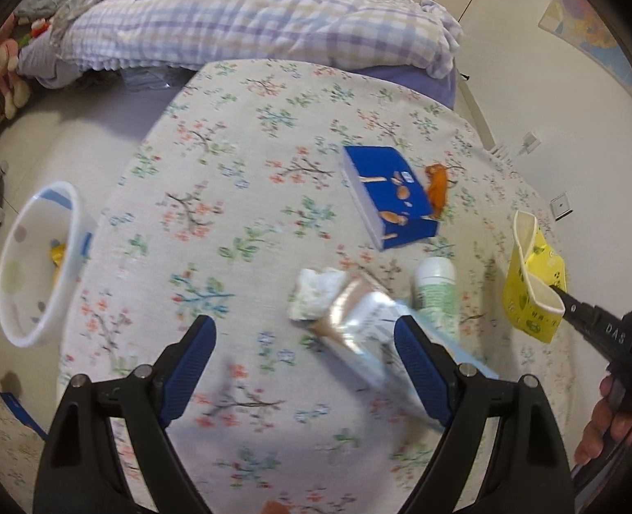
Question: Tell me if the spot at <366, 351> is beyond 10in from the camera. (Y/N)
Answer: N

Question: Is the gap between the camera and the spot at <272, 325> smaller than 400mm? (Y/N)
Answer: Y

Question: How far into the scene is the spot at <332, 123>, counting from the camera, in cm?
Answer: Approximately 26.0cm.

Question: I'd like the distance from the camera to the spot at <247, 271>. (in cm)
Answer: I'd estimate 17.6cm.

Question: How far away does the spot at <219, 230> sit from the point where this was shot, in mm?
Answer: About 181mm.

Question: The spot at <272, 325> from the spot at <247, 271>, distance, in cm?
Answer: Straight line: 4.2cm.

